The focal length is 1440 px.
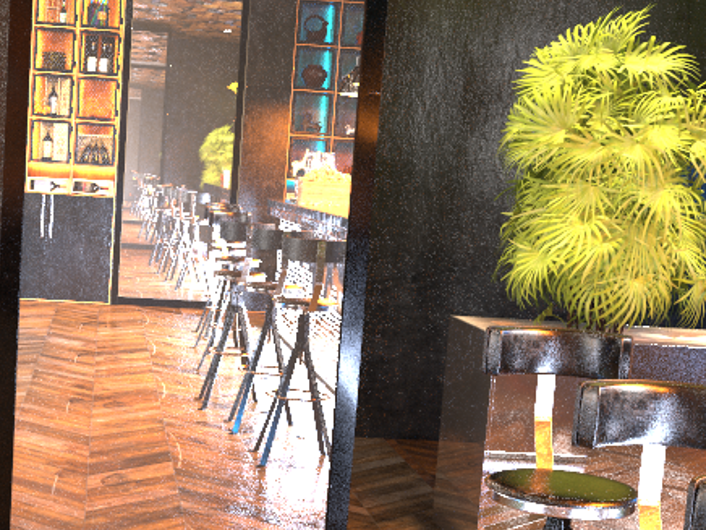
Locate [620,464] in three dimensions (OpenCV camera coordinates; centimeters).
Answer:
(100, 75, 544)

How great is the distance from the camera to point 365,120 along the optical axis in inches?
195

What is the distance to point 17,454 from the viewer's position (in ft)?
15.9

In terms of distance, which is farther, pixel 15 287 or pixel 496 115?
pixel 496 115

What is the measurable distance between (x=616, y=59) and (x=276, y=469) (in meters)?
2.02

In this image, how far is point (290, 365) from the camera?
4.99 meters

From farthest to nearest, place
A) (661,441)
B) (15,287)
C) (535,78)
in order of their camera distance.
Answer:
(535,78) > (15,287) > (661,441)

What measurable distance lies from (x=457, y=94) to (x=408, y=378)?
5.05 ft

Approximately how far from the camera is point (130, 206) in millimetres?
4856

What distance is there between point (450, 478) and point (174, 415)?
1386mm

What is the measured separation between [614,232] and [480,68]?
271 centimetres

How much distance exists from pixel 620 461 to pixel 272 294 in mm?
1504

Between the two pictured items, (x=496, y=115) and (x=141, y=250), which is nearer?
(x=141, y=250)

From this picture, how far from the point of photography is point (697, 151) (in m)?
5.22

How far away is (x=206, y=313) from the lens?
4.92 meters

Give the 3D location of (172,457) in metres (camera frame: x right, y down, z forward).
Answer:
(-0.63, 0.67, 4.94)

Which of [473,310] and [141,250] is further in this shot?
[473,310]

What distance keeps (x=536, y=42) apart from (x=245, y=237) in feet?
11.2

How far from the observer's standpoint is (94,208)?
484 centimetres

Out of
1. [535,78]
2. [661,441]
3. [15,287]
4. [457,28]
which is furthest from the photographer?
[457,28]

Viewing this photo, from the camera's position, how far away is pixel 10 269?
478cm

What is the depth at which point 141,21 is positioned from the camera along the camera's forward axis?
190 inches

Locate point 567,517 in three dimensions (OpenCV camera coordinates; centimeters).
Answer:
(43, 51, 290)
